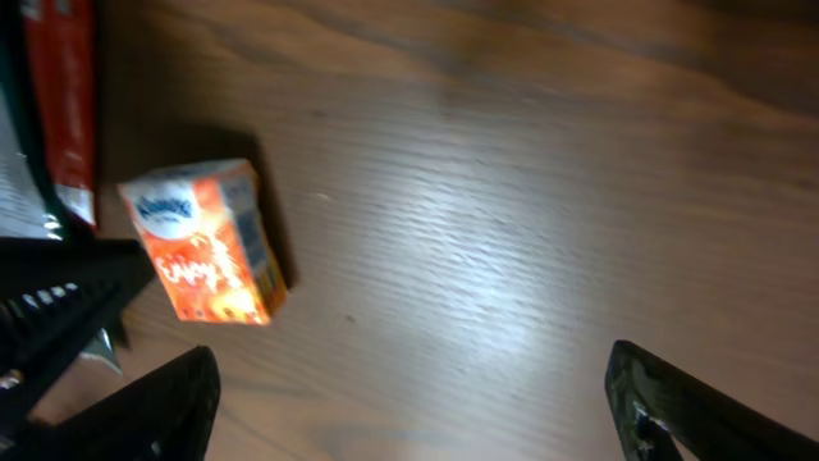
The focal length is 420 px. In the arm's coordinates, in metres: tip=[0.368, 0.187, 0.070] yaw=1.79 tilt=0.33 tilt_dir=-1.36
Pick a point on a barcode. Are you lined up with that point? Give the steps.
Barcode: pixel (246, 222)
Spot straight below the gripper: (472, 237)
Gap right in the image: about -0.096 m
Gap up in the image: about -0.001 m
Image right, in the arm's axes = (cos(yaw), sin(yaw)) = (cos(1.79), sin(1.79)) = (-0.217, 0.976)
Image up, in the arm's axes = (-sin(yaw), cos(yaw)) = (-0.976, -0.217)
Move = gap right * image right + gap up * image up = -0.096 * (-0.217, 0.976) + (-0.001) * (-0.976, -0.217) = (0.022, -0.093) m
New position = tip + move = (0.368, 0.187) + (0.022, -0.093) = (0.390, 0.094) m
Length of the move = sqrt(0.022^2 + (-0.093)^2) = 0.096 m
Lined up (within 0.02 m)? 0.096 >= 0.02, so no
